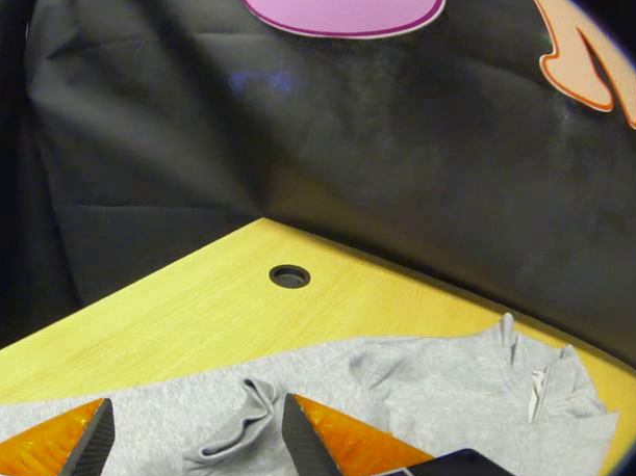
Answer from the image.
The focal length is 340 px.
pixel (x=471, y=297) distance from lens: 432 mm
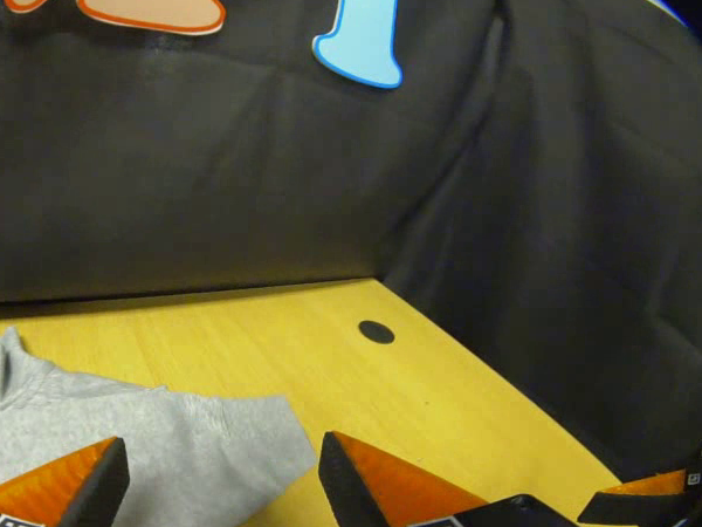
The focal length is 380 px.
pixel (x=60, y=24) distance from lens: 173 mm
